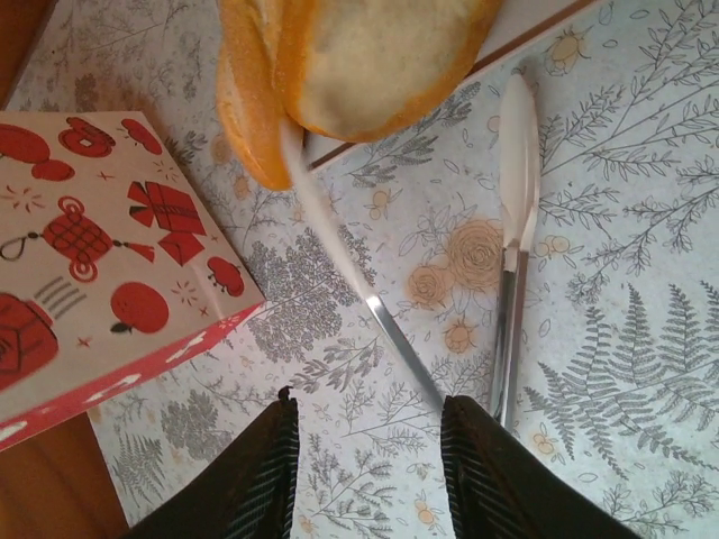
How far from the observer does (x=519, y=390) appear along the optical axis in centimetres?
27.0

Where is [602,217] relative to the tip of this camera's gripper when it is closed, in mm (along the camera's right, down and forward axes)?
(125, -62, 132)

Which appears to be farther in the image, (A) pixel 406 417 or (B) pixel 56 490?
(B) pixel 56 490

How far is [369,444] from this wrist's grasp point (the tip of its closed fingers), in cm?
27.0

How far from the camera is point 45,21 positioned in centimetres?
50.7

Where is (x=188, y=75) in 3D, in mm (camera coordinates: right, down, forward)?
(-154, -176, 387)

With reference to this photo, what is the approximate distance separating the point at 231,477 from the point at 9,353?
0.234m

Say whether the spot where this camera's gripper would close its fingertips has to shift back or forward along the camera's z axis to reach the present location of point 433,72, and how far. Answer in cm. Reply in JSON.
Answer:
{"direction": "forward", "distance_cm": 10.3}

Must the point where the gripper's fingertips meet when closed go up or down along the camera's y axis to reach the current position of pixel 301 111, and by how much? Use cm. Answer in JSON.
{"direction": "up", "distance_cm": 11.9}

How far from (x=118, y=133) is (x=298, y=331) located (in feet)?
0.744

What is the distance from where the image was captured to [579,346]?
24.6cm

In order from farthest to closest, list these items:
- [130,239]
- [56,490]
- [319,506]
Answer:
[56,490], [319,506], [130,239]

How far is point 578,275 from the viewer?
24.0 centimetres

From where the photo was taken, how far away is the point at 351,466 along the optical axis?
1.185 ft

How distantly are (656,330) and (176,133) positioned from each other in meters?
0.409

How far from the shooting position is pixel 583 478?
258 mm

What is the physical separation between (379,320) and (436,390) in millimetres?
63

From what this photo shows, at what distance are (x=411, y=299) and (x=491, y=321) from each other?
0.184ft

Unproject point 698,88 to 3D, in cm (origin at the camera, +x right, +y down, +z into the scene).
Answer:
(15.4, -8.5, 19.8)

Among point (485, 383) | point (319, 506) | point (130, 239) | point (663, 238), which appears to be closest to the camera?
point (663, 238)

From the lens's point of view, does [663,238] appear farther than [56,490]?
No

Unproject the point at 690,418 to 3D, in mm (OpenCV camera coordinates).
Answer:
(169, 74, 222)

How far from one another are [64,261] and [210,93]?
0.618ft

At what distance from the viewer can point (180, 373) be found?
0.479 metres

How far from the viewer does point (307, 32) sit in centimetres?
19.8

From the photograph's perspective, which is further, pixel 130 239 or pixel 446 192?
pixel 130 239

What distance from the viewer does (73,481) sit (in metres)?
0.656
